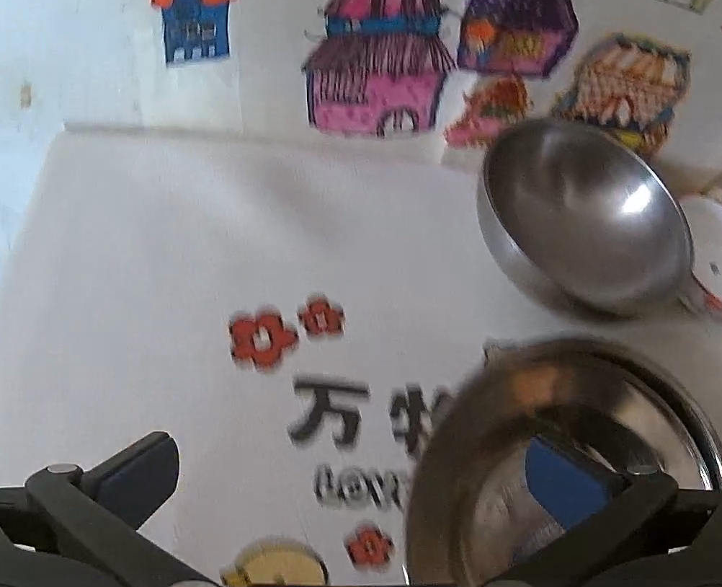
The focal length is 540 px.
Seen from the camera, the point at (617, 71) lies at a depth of 26.2 cm.
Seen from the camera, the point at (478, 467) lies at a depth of 21.9 cm.
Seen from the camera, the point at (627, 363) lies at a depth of 23.7 cm.
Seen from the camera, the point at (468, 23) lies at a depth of 24.6 cm.
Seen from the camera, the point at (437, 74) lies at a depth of 27.7 cm.
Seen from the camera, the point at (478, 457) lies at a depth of 22.0 cm.
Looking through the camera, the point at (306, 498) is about 21.8 cm away.
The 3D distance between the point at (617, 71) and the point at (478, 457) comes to 22.3 cm.
